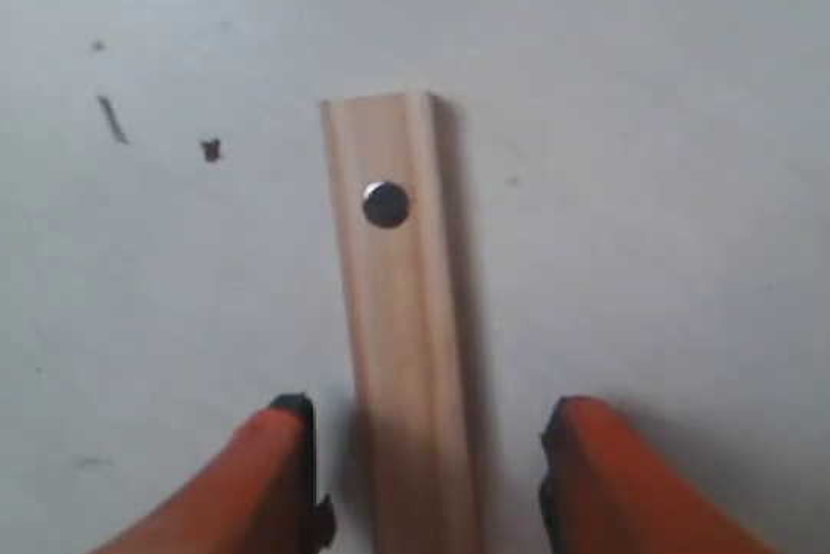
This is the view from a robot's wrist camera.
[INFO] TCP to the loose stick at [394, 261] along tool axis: 0.006m
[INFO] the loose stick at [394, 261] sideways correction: left 0.006m
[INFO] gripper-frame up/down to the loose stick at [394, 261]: up 0.030m
